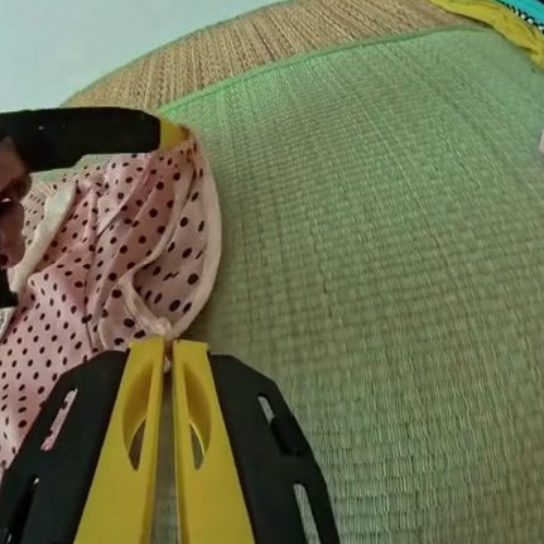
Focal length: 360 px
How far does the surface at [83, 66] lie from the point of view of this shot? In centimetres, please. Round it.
61 centimetres
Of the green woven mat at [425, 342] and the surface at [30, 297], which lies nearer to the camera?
The green woven mat at [425, 342]
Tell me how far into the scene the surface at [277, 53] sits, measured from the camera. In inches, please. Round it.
18 inches
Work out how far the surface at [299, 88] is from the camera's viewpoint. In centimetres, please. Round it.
39 centimetres
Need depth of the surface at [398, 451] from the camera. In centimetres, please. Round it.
17 centimetres
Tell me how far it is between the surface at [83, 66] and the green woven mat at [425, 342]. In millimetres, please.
763 millimetres
